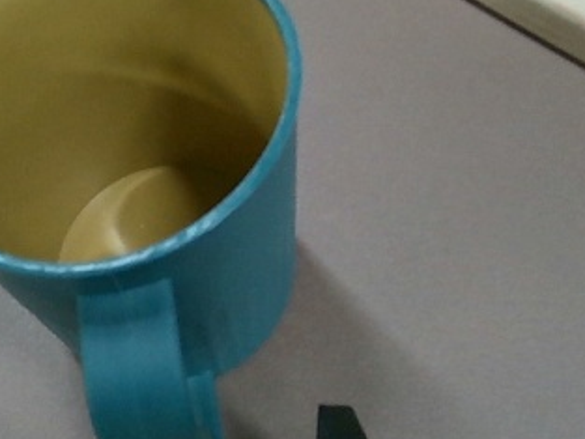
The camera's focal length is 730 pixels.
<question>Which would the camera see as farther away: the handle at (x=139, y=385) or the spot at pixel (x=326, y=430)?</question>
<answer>The spot at pixel (x=326, y=430).</answer>
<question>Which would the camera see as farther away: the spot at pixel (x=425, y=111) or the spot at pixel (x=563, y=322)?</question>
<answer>The spot at pixel (x=425, y=111).</answer>
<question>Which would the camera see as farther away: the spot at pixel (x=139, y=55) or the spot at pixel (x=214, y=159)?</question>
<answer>The spot at pixel (x=214, y=159).</answer>
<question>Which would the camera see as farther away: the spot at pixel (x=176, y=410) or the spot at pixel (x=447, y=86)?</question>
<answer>The spot at pixel (x=447, y=86).</answer>
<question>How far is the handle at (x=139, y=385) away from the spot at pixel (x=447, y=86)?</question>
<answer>0.169 m.</answer>
